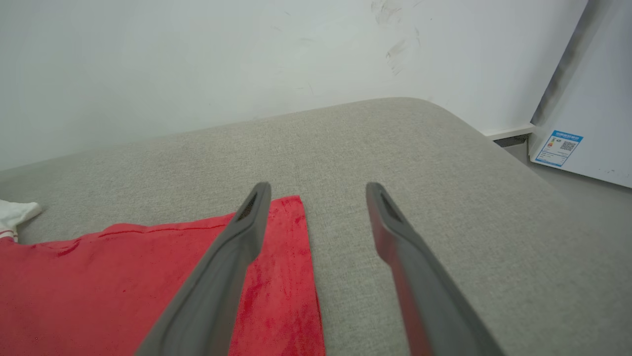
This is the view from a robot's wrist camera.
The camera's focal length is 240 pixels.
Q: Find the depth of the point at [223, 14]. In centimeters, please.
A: 44.6 centimeters
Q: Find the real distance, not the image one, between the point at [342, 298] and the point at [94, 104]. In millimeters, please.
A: 638 millimeters
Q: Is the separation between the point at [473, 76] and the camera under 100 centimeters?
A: yes
